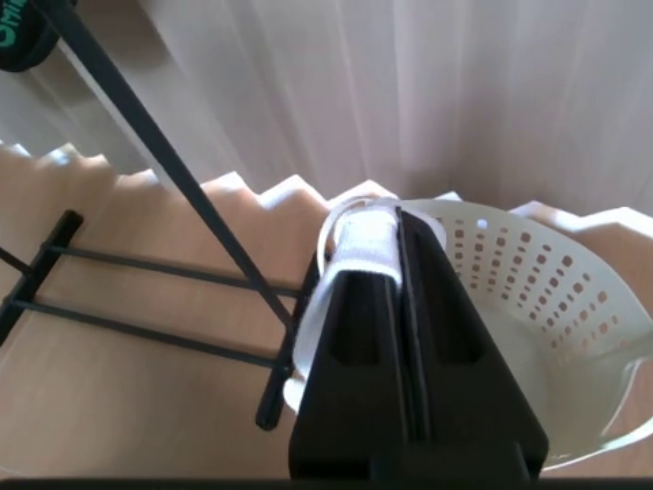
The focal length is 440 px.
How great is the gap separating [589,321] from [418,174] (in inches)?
18.33

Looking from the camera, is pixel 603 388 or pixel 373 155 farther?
pixel 373 155

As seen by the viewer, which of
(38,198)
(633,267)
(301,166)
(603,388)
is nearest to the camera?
(603,388)

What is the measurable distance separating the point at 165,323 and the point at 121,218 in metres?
0.379

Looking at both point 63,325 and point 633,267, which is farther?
point 63,325

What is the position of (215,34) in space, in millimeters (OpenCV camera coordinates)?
(-204, -391, 840)

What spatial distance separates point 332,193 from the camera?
3.625 ft

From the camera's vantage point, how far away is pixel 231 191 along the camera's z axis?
1.223 meters

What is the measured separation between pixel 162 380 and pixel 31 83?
0.797m

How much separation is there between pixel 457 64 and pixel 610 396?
0.553 m

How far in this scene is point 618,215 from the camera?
92.5 centimetres

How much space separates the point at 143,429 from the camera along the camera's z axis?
924mm

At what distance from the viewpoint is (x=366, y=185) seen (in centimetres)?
110.9

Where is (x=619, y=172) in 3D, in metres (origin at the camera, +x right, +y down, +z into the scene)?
(0.553, -0.137, 0.796)

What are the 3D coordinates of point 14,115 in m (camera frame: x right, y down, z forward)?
(-0.856, -0.358, 1.275)

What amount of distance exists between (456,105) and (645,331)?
1.616 ft

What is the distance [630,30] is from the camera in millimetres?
576

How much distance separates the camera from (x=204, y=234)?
1162 mm

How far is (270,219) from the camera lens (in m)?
1.142

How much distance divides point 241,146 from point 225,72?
0.186 meters

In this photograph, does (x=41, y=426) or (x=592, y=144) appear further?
(x=41, y=426)

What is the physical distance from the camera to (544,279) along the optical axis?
27.23 inches

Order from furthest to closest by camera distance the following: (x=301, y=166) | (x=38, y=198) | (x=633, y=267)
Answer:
(x=38, y=198) → (x=301, y=166) → (x=633, y=267)
